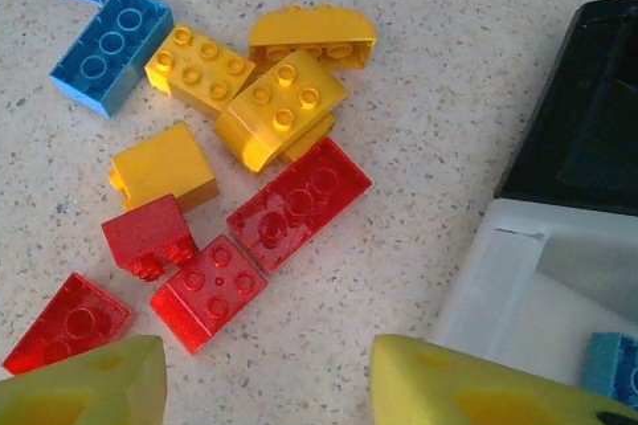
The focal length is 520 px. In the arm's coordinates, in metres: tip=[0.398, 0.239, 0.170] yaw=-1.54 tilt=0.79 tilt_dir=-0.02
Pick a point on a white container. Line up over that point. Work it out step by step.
White container: pixel (549, 297)
Going straight down, the gripper lands at: (250, 351)
Offset right in the picture ≈ 0.145 m
Offset up in the picture ≈ 0.023 m
Picture right, in the arm's axes = (cos(yaw), sin(yaw)) = (cos(-1.54), sin(-1.54)) = (0.031, -1.000)
Picture up, in the arm's axes = (-sin(yaw), cos(yaw)) = (1.000, 0.031)
Move = offset right · picture right + offset up · picture up = 0.145 · (0.031, -1.000) + 0.023 · (1.000, 0.031) = (0.027, -0.144) m
Goal = tip + move = (0.398, 0.239) + (0.027, -0.144) = (0.425, 0.095) m
Distance to move = √(0.027² + (-0.144)²) = 0.147 m
Lined up before the move (within 0.02 m)? 0.147 ≥ 0.02, so no
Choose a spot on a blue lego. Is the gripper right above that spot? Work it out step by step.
Blue lego: pixel (636, 376)
Going straight down, the gripper lands at: (250, 351)
Offset right in the picture ≈ 0.166 m
Offset up in the picture ≈ -0.012 m
Picture right, in the arm's axes = (cos(yaw), sin(yaw)) = (cos(-1.54), sin(-1.54)) = (0.031, -1.000)
Picture up, in the arm's axes = (-sin(yaw), cos(yaw)) = (1.000, 0.031)
Move = offset right · picture right + offset up · picture up = 0.166 · (0.031, -1.000) + (-0.012) · (1.000, 0.031) = (-0.007, -0.166) m
Goal = tip + move = (0.398, 0.239) + (-0.007, -0.166) = (0.391, 0.073) m
Distance to move = √((-0.007)² + (-0.166)²) = 0.166 m
Lined up (within 0.02 m)? 0.166 ≥ 0.02, so no
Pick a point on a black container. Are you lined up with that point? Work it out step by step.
Black container: pixel (616, 110)
Going straight down, the gripper lands at: (250, 351)
Offset right in the picture ≈ 0.198 m
Offset up in the picture ≈ 0.120 m
Picture right, in the arm's axes = (cos(yaw), sin(yaw)) = (cos(-1.54), sin(-1.54)) = (0.031, -1.000)
Picture up, in the arm's axes = (-sin(yaw), cos(yaw)) = (1.000, 0.031)
Move = offset right · picture right + offset up · picture up = 0.198 · (0.031, -1.000) + 0.120 · (1.000, 0.031) = (0.126, -0.194) m
Goal = tip + move = (0.398, 0.239) + (0.126, -0.194) = (0.524, 0.045) m
Distance to move = √(0.126² + (-0.194)²) = 0.231 m
Lined up (within 0.02 m)? 0.231 ≥ 0.02, so no
